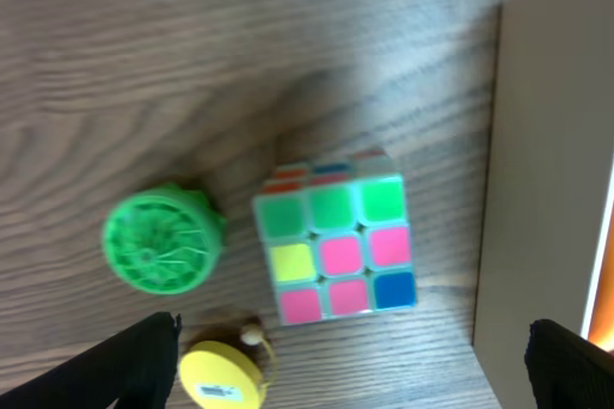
[request] Does a forward move of 7.9 cm leave the gripper's fingertips short of the colour puzzle cube at pixel x=327, y=206? Answer yes or no.
[reply] No
[request] In the wrist camera image, does the green round disc need to be moved right or left to be at the colour puzzle cube at pixel x=327, y=206?
[reply] Right
[request] Is it true that advancing the gripper 4 cm would make its fingertips undershoot the green round disc? Answer yes or no.
[reply] Yes
